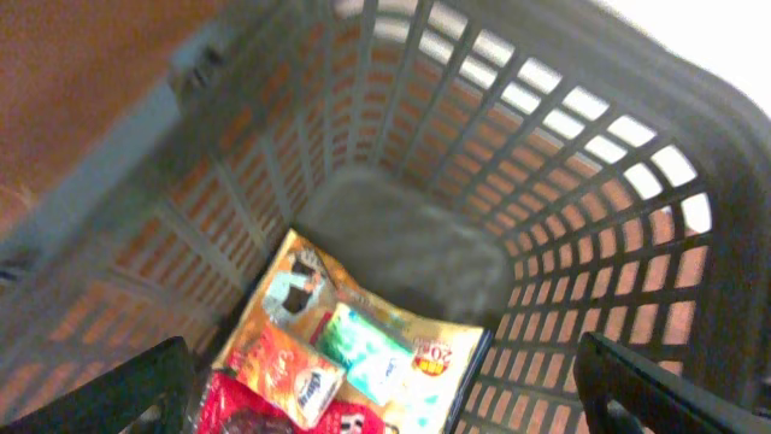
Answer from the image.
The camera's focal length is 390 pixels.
Hey, how wide's the teal pack at pixel (x=357, y=341)?
(A) 4.9 centimetres
(B) 8.6 centimetres
A
Give the true size of the teal pack at pixel (x=357, y=341) along its longest axis.
(A) 15.4 centimetres
(B) 31.5 centimetres
(C) 7.6 centimetres
(D) 64.4 centimetres
C
Give an estimate of the distance between the teal pack at pixel (x=357, y=341) and the red pack at pixel (x=236, y=411).
(A) 10.8 centimetres
(B) 5.7 centimetres
A
